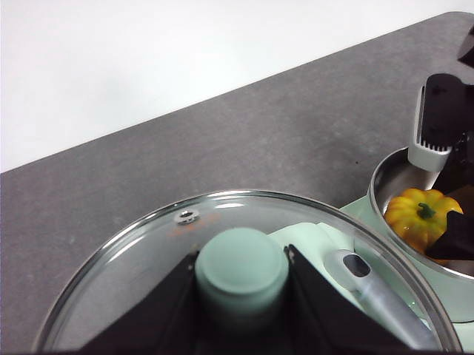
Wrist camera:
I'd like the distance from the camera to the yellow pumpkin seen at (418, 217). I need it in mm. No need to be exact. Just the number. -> 336
